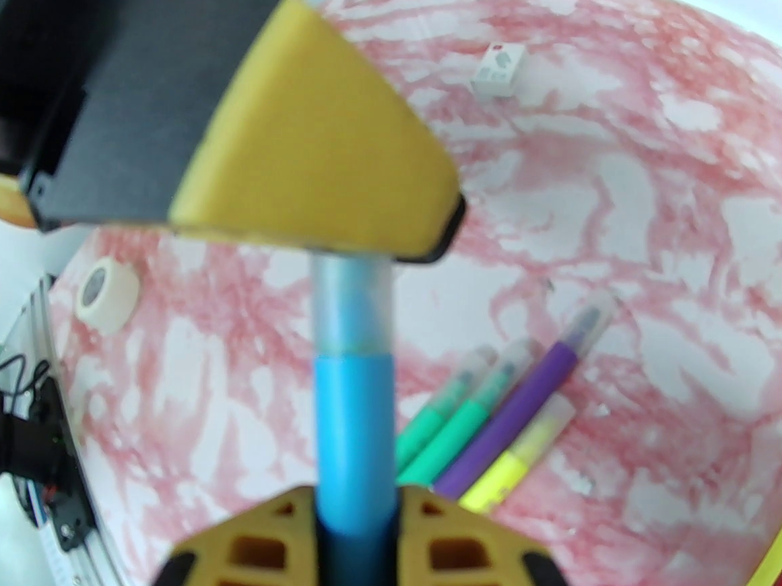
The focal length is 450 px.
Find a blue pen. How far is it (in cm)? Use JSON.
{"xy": [353, 424], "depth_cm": 7.5}
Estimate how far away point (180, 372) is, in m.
0.316
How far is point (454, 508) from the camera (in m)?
0.077
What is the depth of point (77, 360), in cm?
39.7
